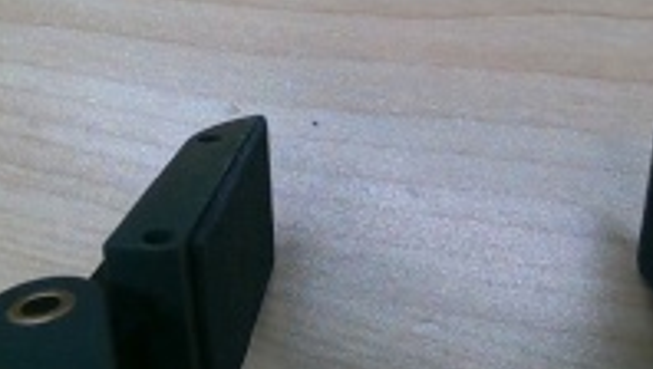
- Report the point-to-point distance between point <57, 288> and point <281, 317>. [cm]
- 4.2 cm
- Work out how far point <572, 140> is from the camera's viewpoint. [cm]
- 11.5 cm
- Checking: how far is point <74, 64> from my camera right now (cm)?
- 12.9 cm
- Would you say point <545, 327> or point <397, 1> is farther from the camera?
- point <397, 1>
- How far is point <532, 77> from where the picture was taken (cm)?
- 12.0 cm
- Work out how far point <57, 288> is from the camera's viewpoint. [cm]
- 6.9 cm
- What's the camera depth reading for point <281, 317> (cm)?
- 10.6 cm
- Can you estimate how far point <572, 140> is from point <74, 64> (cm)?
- 8.7 cm
